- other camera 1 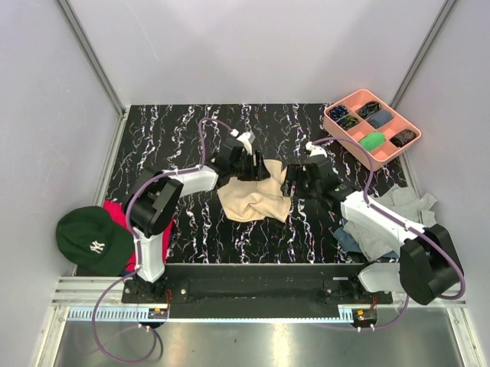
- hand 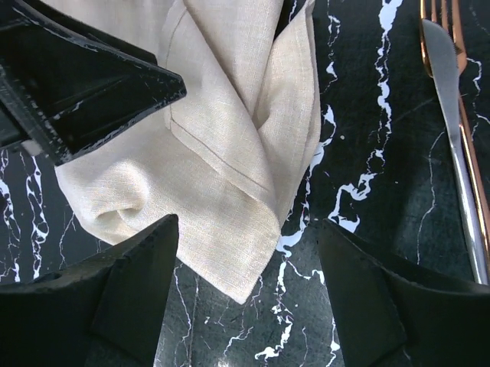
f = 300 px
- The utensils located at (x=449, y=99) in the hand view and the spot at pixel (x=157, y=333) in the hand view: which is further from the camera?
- The utensils located at (x=449, y=99) in the hand view
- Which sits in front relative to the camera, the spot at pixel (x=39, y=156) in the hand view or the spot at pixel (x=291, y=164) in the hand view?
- The spot at pixel (x=291, y=164) in the hand view
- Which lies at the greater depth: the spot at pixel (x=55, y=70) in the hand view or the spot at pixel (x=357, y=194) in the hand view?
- The spot at pixel (x=357, y=194) in the hand view
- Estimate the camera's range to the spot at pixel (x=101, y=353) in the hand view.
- About 7.6 centimeters
